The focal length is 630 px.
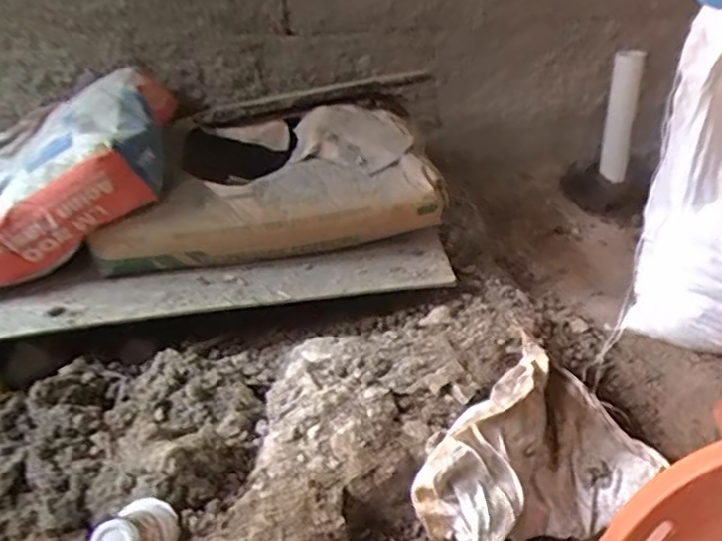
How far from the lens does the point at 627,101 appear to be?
4.158ft

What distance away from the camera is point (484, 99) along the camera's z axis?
1.33 metres

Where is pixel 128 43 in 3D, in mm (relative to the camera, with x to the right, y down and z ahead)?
(-417, -412, 1218)

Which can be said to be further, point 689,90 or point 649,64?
point 649,64

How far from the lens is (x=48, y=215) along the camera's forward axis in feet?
3.09

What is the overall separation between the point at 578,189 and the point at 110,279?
96.8 centimetres

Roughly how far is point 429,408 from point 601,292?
0.48 metres

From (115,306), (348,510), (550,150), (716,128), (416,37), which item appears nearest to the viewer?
(348,510)

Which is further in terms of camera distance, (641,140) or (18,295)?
(641,140)

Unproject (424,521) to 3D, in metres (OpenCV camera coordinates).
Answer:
(0.069, 0.273, 0.679)

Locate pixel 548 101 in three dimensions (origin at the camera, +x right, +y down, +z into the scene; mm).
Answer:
(405, -364, 1336)

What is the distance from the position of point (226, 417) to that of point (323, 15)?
2.569 ft

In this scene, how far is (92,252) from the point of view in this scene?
38.92 inches

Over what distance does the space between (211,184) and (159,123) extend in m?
0.20

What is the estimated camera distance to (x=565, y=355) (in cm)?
90.8

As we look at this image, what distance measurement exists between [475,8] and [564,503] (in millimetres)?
941

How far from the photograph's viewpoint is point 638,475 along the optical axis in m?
0.71

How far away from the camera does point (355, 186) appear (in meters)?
1.01

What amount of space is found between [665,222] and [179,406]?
2.373ft

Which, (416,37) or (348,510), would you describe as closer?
(348,510)

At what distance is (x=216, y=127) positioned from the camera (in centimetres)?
117.6

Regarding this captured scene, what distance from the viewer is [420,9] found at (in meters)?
1.22

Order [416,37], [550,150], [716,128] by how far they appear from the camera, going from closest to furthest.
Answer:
1. [716,128]
2. [416,37]
3. [550,150]
